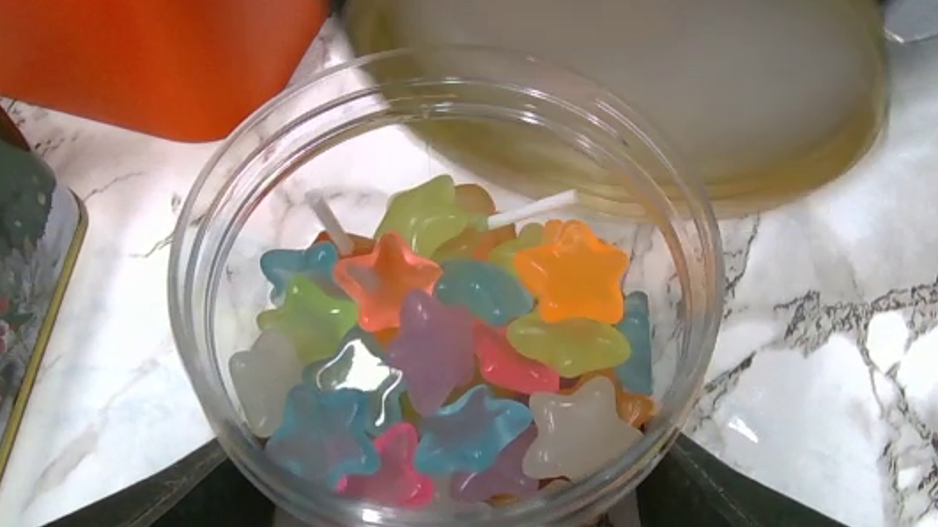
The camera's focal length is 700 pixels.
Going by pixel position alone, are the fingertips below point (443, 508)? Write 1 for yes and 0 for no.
0.
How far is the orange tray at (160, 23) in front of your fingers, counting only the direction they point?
About 8 cm.
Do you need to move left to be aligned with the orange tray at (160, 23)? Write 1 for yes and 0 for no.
1
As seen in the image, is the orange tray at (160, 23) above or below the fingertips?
Above.
